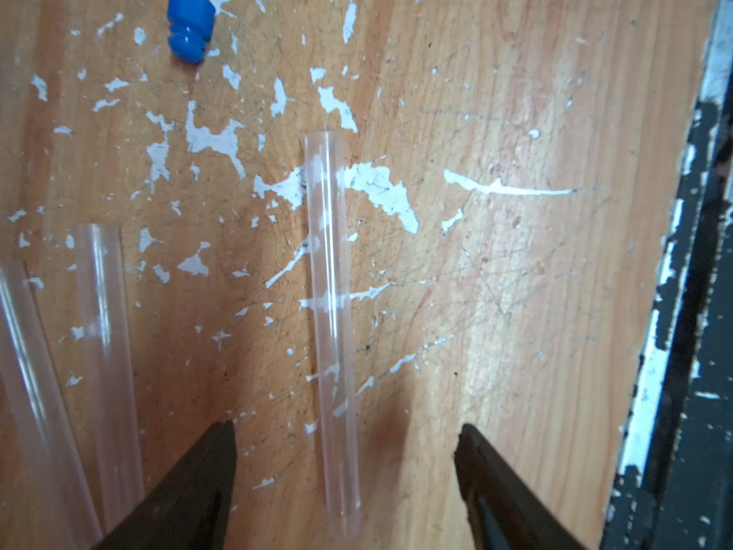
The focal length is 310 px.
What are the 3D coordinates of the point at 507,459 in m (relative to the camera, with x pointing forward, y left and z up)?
(0.133, -0.058, -0.071)

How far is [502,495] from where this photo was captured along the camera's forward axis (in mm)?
72

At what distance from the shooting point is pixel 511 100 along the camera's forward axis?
12.4 centimetres

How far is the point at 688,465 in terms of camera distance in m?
0.133

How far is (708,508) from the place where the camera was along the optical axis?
0.134 metres

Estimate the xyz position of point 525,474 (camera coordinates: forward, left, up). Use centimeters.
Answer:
(13.3, -6.5, -7.7)

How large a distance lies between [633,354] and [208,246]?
0.179 m

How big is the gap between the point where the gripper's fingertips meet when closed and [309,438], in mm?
45

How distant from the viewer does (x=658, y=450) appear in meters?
0.132

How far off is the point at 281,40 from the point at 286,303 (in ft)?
0.336

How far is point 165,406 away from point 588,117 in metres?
0.209

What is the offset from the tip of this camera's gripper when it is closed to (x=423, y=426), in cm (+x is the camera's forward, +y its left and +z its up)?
(3.6, -2.9, -1.2)

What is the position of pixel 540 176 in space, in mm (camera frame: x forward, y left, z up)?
(126, -69, 37)

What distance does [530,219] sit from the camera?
12.7cm

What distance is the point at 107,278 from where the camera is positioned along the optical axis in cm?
12.9

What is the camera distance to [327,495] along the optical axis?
134mm

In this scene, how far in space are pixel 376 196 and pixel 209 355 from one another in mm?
96

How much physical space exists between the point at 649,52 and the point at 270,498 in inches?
9.05

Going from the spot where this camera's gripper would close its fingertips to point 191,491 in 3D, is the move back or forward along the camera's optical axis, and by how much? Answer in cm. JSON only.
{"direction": "back", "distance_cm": 2.2}

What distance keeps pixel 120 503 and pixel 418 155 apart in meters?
0.195

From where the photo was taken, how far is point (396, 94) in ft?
0.408

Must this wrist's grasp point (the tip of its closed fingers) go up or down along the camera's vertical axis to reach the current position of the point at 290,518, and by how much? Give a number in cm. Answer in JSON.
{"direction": "down", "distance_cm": 5.1}
